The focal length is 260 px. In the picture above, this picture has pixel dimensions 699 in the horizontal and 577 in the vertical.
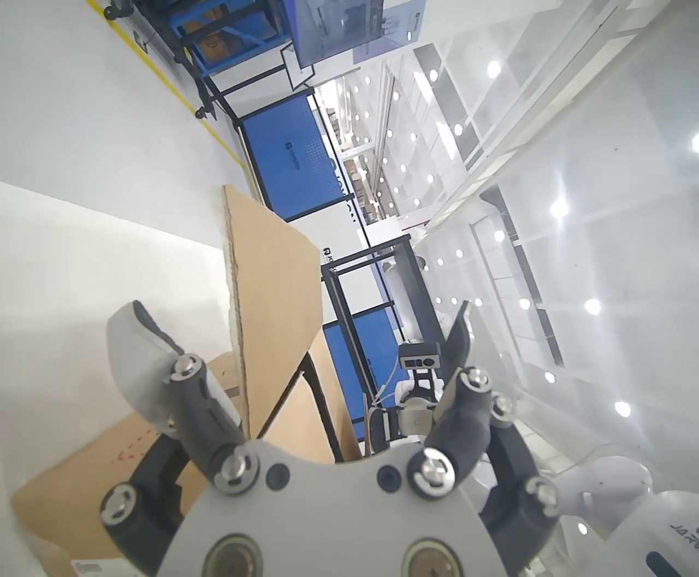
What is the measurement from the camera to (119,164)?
109.6cm

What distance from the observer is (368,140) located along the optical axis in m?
5.295

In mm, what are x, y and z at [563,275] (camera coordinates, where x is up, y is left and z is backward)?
(299, -3918, -4279)

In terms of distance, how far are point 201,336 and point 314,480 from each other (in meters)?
0.353

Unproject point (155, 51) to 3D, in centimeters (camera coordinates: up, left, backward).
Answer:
(173.5, 128.1, -171.2)

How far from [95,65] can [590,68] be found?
5177mm

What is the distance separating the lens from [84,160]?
0.912m

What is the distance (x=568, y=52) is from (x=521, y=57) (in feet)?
2.040

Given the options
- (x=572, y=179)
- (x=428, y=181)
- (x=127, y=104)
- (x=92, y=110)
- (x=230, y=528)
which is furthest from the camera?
(x=428, y=181)

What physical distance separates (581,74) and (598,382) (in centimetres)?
458.8

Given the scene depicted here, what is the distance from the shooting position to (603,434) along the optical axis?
13.043 feet

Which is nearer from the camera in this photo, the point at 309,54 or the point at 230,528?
the point at 230,528

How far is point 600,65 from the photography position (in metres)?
2.942

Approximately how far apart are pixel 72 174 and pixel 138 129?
2.088 feet

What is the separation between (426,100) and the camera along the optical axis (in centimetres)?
471.8

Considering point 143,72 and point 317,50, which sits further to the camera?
point 317,50

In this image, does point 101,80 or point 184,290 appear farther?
point 101,80

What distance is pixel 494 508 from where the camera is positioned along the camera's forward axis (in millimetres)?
68

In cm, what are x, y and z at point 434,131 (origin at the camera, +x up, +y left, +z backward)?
(314.8, -195.6, -497.2)

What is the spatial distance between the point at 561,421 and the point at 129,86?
280.89 inches

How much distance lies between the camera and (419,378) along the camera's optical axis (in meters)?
0.447

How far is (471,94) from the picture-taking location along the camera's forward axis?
427.1 cm

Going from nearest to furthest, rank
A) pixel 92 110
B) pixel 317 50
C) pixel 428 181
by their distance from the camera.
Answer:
pixel 92 110 → pixel 317 50 → pixel 428 181
